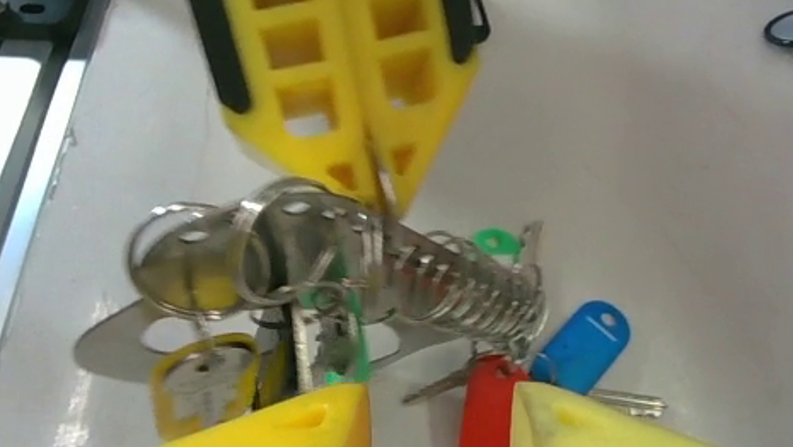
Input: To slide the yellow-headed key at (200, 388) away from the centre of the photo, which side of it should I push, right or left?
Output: right
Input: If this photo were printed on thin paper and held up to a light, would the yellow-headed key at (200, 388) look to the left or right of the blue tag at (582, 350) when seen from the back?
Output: right
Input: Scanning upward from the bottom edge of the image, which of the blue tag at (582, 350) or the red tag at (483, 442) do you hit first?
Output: the red tag
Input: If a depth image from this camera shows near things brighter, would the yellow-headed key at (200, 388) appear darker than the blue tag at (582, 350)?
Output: no
